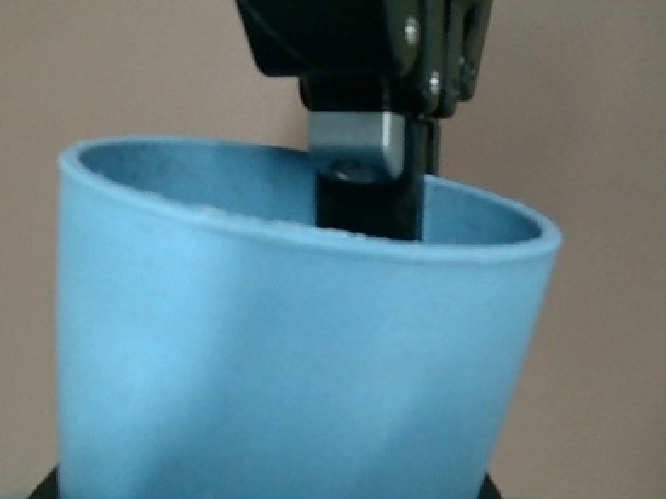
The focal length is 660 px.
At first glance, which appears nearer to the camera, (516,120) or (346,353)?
(346,353)

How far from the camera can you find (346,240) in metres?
0.081

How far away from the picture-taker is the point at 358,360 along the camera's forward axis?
0.087 metres

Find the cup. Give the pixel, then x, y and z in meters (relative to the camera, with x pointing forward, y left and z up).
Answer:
(280, 372), at (0.087, 0.007, -0.016)

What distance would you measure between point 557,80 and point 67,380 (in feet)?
1.641

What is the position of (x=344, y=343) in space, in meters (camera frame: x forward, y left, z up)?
(0.086, -0.001, -0.012)

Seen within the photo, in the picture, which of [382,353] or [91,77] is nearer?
[382,353]

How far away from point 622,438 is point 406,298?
497mm

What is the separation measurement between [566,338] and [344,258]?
475 mm

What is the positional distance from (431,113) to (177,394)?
3.28 inches

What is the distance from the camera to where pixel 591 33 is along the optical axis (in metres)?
0.525

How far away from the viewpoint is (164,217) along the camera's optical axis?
0.082 meters

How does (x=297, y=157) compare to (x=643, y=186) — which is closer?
(x=297, y=157)

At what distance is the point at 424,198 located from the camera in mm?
149

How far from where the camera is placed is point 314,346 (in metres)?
0.086

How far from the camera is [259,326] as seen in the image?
0.084 metres

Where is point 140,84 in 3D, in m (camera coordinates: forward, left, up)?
(0.521, 0.155, 0.133)

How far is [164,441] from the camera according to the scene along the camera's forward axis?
0.303ft
